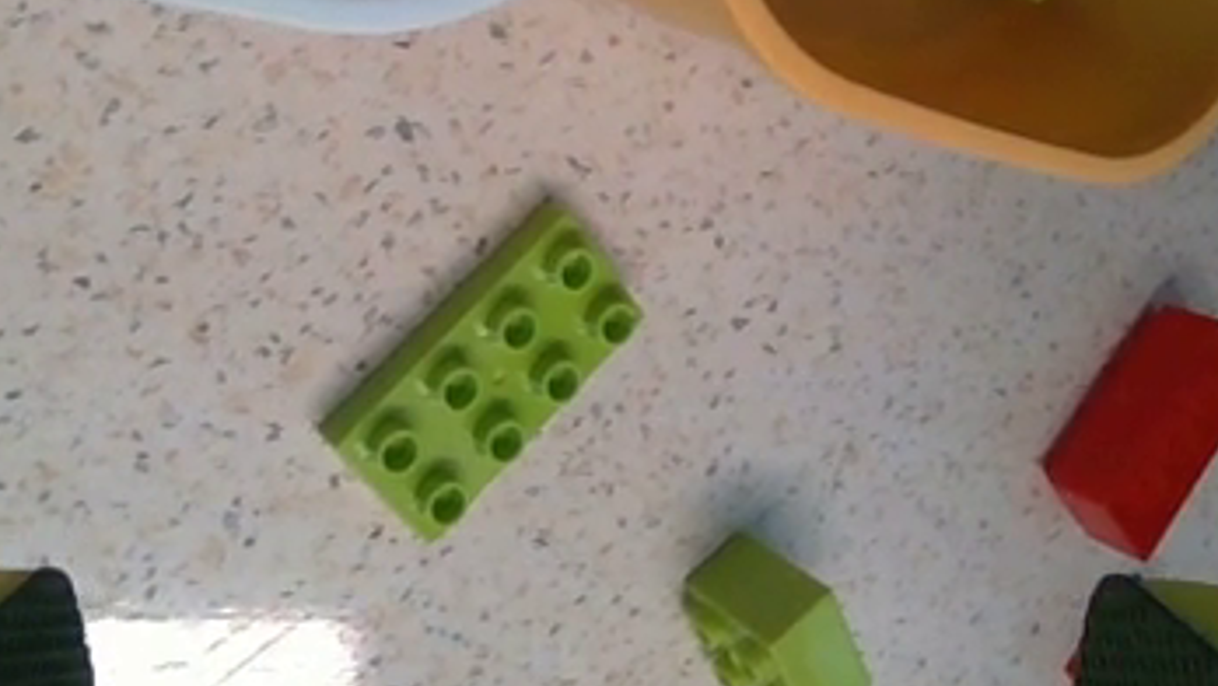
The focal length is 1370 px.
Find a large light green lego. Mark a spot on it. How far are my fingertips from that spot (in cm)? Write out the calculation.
Where the fingertips would meet: pixel (581, 645), depth ~ 9.3 cm
Large light green lego: pixel (519, 337), depth ~ 26.4 cm
Forward = object depth - fingertip depth = 26.4 - 9.3 = 17.1 cm
Right of the fingertips ~ -1.0 cm
Down from the fingertips ~ 0.3 cm
Distance = sqrt(forward**2 + right**2 + down**2) = sqrt(17.1**2 + (-1.0)**2 + 0.3**2) = 17.1 cm
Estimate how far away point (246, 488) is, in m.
0.251
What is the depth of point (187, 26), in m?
0.230
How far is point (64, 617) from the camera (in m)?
0.089
